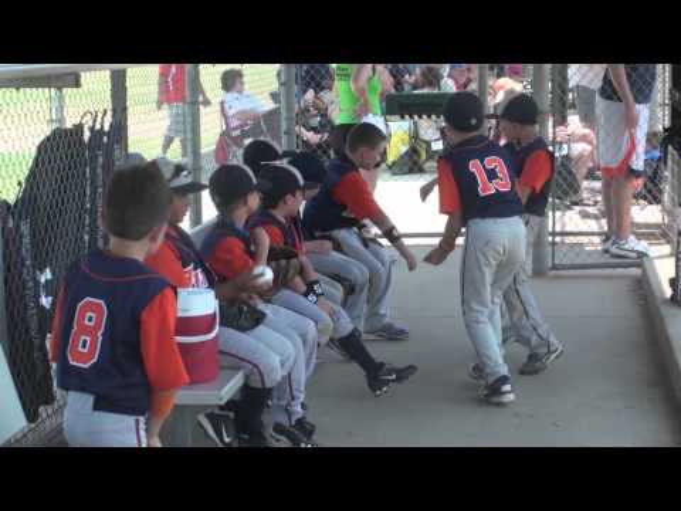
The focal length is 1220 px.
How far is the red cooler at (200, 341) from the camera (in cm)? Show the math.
Edges: (197, 287), (198, 384)
True span ≈ 35.1 cm
Span in the image = √((198 - 197)² + (384 - 287)²) = 97 px
Depth = focal length × true span / span in the image = 1220 × 35.1 / 97 = 441.5 cm
